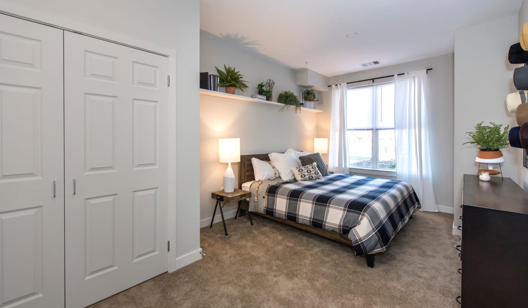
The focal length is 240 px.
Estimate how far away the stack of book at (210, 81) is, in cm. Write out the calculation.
Edges: (199, 81), (218, 81)
True size ≈ 24.9 cm
Apparent size = 218 - 199 = 19 px
Distance = focal length · true size / apparent size = 240 · 24.9 / 19 = 314.5 cm
